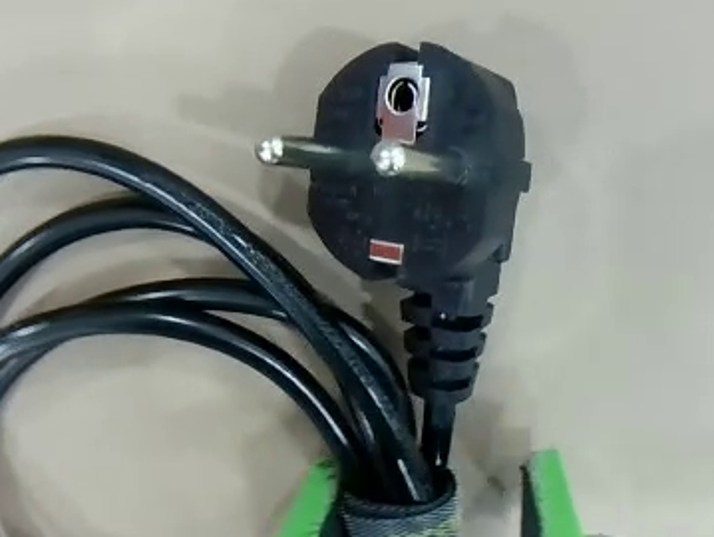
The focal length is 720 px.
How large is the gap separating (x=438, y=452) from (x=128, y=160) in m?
0.079

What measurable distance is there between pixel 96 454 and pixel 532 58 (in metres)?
0.120

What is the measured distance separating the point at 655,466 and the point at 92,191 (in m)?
0.140

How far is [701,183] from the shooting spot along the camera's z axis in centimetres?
14.2

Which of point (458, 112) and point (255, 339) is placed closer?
point (458, 112)

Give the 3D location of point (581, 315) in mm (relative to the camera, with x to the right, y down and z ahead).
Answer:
(47, 10, 147)

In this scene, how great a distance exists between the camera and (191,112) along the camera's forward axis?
5.06 inches

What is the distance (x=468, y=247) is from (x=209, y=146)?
0.053 metres

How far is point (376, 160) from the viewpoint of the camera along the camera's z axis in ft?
0.335

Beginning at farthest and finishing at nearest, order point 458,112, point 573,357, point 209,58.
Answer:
point 573,357 → point 209,58 → point 458,112

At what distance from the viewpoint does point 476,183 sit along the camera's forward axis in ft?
0.344

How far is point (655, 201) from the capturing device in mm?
142

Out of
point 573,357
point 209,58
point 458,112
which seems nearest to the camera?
point 458,112

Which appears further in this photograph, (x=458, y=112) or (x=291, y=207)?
(x=291, y=207)

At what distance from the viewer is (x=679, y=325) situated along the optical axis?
151 millimetres

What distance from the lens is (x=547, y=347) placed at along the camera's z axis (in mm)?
148

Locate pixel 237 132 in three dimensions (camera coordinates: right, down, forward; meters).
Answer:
(-0.022, -0.025, 0.130)

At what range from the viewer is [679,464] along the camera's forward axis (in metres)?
0.161

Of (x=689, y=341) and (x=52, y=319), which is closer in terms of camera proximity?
(x=52, y=319)

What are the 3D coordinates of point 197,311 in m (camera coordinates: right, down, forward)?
(-0.030, 0.008, 0.134)

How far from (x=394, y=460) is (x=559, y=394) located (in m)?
0.043

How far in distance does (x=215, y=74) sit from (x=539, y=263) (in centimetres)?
7.3

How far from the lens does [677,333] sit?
15.1cm
